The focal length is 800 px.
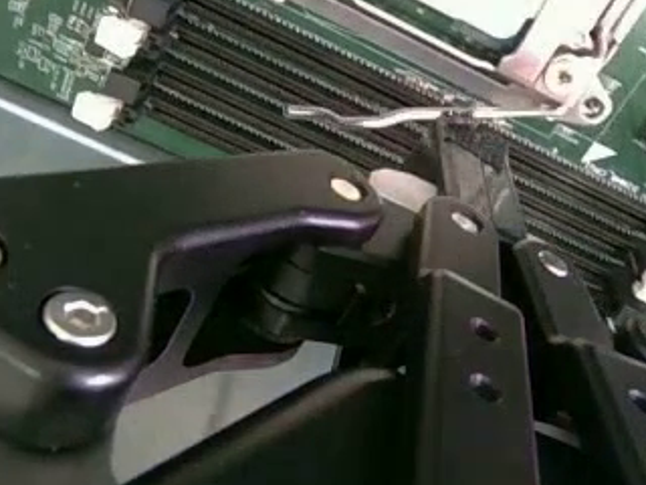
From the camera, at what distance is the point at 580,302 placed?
0.118 metres

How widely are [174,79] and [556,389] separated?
0.424 ft

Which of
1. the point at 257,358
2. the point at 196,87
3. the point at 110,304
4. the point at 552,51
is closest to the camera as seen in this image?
the point at 110,304

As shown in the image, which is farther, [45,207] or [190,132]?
[190,132]

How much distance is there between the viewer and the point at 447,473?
0.234 feet

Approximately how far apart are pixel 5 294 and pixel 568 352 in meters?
0.067

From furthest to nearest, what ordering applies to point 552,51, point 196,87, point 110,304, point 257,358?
point 196,87
point 552,51
point 257,358
point 110,304

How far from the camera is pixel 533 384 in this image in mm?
106

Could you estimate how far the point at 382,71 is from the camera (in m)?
0.190

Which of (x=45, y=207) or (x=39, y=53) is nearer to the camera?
(x=45, y=207)

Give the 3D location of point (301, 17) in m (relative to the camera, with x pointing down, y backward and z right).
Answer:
(-0.053, -0.186, -0.005)

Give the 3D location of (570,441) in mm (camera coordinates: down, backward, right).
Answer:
(23, -92, 29)

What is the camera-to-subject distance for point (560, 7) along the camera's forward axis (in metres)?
0.169

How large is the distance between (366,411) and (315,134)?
0.409 ft

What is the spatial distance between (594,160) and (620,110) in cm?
1.5

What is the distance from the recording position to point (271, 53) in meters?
0.191

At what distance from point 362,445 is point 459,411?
0.034ft

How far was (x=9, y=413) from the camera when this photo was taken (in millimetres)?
73

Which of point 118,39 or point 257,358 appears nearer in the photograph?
point 257,358

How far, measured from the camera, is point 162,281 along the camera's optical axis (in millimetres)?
92

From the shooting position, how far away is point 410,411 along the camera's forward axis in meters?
0.080

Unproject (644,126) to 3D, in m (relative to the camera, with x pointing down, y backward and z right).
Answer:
(-0.029, -0.190, 0.079)
